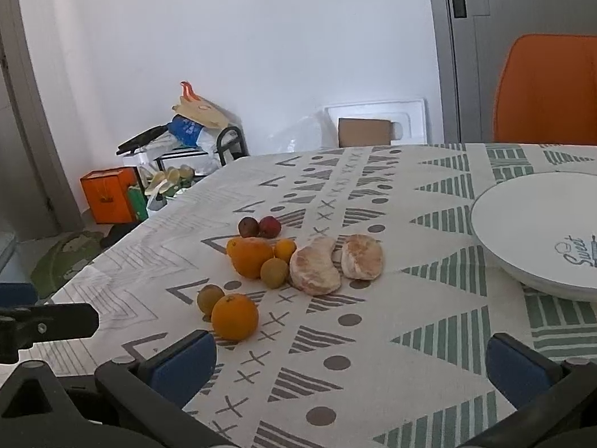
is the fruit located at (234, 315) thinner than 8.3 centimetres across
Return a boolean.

true

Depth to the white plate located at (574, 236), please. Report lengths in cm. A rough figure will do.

36 centimetres

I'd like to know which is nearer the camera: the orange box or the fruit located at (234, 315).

the fruit

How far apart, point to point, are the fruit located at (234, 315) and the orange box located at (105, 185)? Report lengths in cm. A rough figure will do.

243 centimetres

